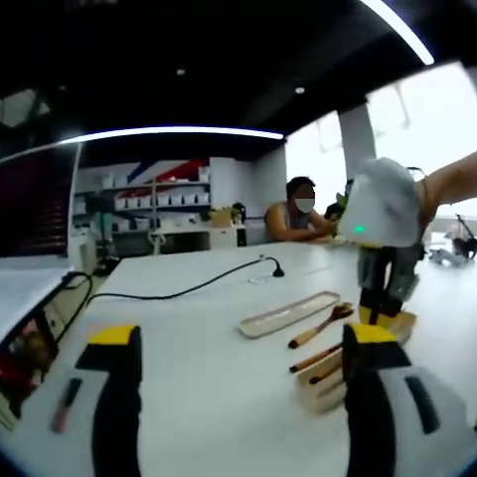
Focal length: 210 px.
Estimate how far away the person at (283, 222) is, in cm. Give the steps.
Real size ≈ 36.9 cm
Opposite edges: (267, 231), (313, 207)
Apparent size = √((313 − 267)² + (231 − 207)²) = 52 px
Distance from the camera = focal length × real size ÷ apparent size = 210 × 36.9 ÷ 52 = 149.0 cm
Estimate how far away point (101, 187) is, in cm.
408.3
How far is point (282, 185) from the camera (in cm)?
456.0
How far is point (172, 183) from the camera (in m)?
4.752
